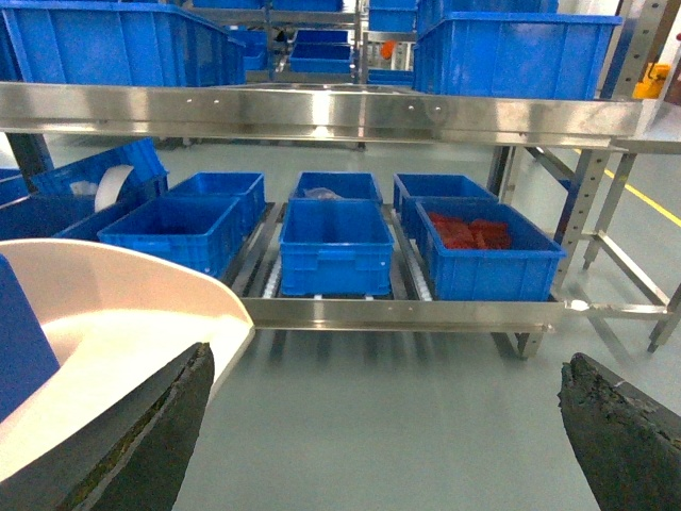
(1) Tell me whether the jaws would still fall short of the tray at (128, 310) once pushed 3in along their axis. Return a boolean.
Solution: true
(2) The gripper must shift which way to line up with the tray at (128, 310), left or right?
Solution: left
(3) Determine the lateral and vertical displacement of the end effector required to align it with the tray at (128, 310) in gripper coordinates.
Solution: left 6.4in; down 4.1in
